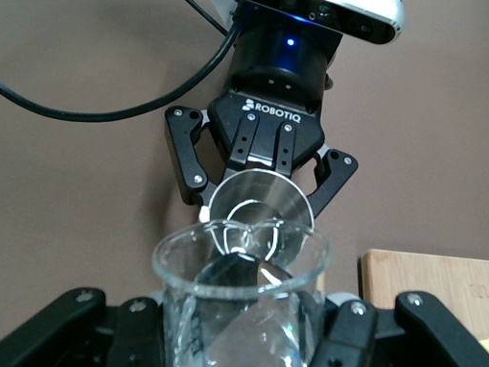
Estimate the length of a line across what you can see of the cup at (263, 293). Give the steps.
Real span ~ 4.6 cm
Edges: (163, 293), (323, 293)
Span in pixels = 323 - 163 = 160 px
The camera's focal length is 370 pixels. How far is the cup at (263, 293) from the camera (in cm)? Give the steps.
Distance from the camera = focal length * real span / span in pixels = 370 * 4.6 / 160 = 10.6 cm
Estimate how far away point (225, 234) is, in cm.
14.5
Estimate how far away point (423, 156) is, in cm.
38.1
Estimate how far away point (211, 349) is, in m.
0.091
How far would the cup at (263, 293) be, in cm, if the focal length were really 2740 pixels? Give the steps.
Distance from the camera = focal length * real span / span in pixels = 2740 * 4.6 / 160 = 78.8 cm
